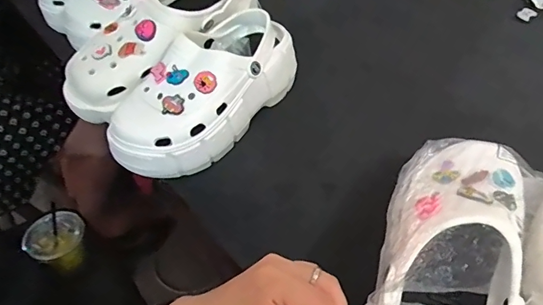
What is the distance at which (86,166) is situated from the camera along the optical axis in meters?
1.097

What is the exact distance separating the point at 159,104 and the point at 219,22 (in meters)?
0.142

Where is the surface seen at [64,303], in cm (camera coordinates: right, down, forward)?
(-33.0, 24.2, 71.2)

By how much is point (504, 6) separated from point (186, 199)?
90.5 centimetres

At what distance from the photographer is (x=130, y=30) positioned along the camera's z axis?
1.684ft

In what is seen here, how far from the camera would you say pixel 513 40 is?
1.912ft

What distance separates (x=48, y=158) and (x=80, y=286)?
0.373m

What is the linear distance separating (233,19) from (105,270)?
0.500 metres

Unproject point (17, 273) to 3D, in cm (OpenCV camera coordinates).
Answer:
(-39.5, 19.0, 69.9)

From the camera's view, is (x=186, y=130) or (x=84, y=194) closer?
(x=186, y=130)

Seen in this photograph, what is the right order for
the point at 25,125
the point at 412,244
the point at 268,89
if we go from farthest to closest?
the point at 25,125 > the point at 268,89 > the point at 412,244

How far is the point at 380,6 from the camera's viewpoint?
0.682 metres

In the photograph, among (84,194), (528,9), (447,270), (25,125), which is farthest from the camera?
(84,194)

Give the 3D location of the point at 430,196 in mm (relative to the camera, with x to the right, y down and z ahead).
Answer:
(132, 37, 345)

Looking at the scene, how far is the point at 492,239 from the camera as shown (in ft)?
0.895

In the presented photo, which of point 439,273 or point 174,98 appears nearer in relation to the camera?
point 439,273

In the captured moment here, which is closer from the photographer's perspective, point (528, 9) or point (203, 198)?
point (528, 9)

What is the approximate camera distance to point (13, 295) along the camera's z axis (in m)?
0.688

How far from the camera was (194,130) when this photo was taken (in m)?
0.466

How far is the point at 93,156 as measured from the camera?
1078mm

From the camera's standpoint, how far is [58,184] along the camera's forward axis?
1074mm

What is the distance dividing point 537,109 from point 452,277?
34.5cm

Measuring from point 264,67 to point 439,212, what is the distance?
278mm
